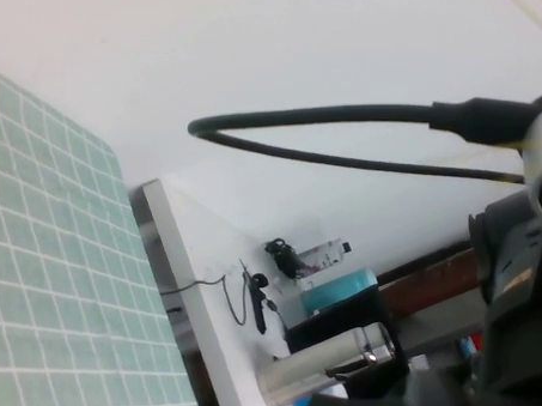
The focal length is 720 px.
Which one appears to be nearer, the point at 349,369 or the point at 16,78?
the point at 16,78

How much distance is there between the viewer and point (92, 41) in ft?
3.315

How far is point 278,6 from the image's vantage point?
1092 millimetres

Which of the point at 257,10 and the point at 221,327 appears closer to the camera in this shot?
the point at 257,10

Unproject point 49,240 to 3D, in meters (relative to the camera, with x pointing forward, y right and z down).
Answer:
(0.958, -0.287, 0.049)

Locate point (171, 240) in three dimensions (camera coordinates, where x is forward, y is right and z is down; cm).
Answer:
(171.1, -23.3, 8.8)

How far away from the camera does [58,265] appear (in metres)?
0.952

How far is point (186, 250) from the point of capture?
5.586 feet

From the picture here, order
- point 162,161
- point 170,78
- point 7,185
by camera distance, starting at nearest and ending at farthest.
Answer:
point 7,185, point 170,78, point 162,161

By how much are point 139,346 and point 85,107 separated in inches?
15.48

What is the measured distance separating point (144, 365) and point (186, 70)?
1.557ft

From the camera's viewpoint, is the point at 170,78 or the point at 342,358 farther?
the point at 342,358

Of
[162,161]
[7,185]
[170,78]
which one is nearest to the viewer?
[7,185]

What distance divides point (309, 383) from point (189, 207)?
557mm

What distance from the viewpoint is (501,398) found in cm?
19.8

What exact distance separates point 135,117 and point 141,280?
0.949 feet

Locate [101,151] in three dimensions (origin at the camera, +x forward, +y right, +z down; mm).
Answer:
(1379, -316, -95)

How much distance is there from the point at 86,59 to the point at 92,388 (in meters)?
0.458

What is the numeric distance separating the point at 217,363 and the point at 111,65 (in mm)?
802

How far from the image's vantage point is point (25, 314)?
2.647 feet

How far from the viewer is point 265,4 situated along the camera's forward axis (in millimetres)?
1073

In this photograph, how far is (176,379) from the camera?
127.2 centimetres

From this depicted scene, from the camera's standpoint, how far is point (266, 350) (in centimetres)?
214.1
